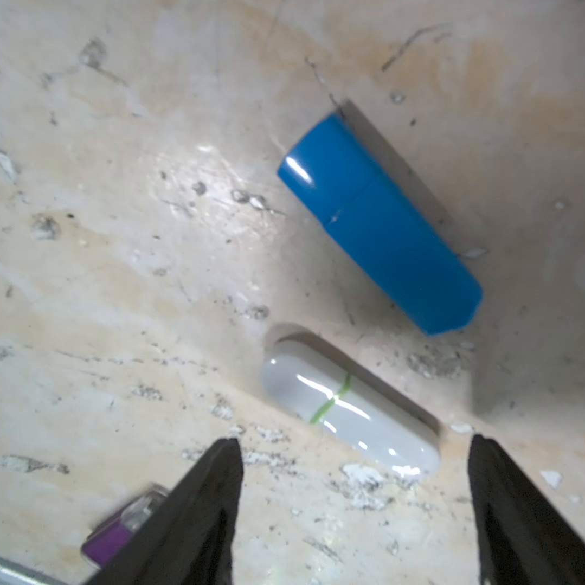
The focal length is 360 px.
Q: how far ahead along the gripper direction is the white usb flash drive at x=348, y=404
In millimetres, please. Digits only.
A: 8
